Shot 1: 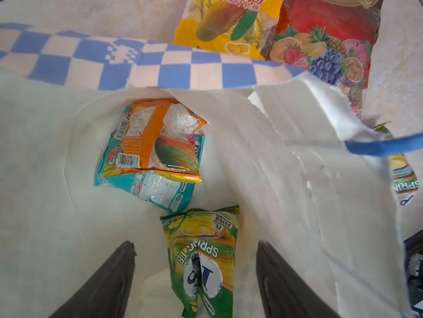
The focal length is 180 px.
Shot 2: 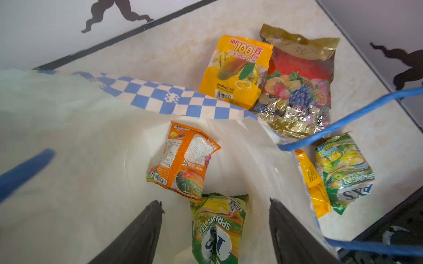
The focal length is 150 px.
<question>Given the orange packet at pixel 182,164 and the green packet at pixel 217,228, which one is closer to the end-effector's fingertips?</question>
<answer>the green packet</answer>
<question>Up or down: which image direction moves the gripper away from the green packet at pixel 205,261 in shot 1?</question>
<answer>up</answer>
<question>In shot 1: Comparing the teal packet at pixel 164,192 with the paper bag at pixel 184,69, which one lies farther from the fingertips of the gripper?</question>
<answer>the teal packet</answer>
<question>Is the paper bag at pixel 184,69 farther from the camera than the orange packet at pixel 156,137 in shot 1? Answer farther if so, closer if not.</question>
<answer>closer</answer>
